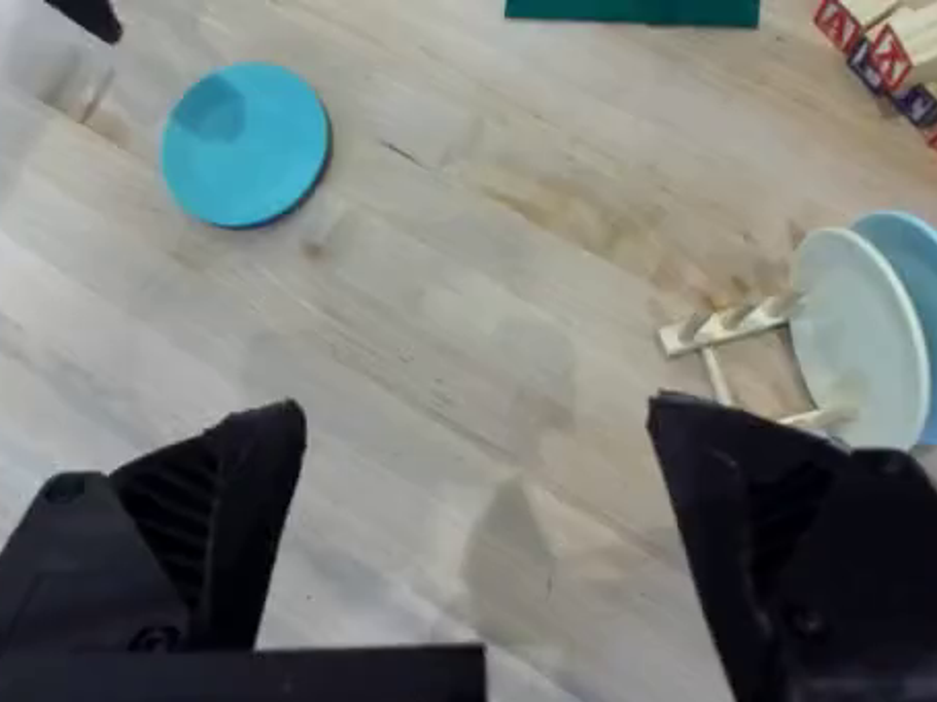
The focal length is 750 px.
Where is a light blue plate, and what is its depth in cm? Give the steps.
Pixel: (246, 143)
Edge pixels: (163, 144), (328, 144)
Size in the image = 328 - 163 = 165 px
Actual size ~ 11.4 cm
Depth = focal length * actual size / size in the image = 750 * 11.4 / 165 = 51.8 cm
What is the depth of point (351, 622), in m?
0.44
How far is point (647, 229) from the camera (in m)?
0.46
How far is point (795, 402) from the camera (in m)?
0.42
